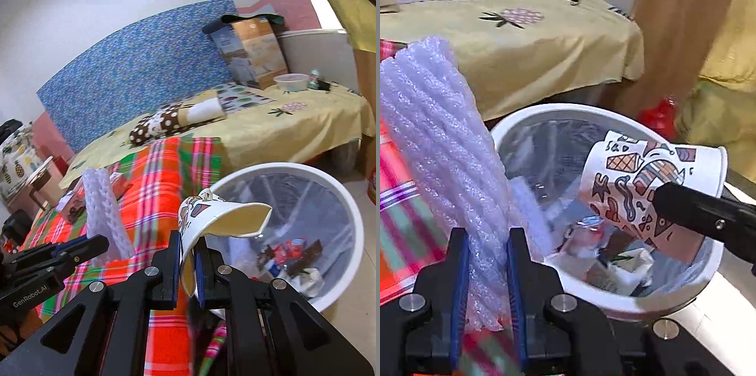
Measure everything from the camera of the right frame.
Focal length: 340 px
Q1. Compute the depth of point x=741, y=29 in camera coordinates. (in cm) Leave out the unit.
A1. 87.5

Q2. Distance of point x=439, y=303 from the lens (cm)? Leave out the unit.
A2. 7.9

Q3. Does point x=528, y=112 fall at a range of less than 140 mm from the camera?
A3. no

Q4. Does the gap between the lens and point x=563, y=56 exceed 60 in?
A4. no

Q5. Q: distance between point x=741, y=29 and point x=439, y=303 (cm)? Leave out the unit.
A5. 112.0

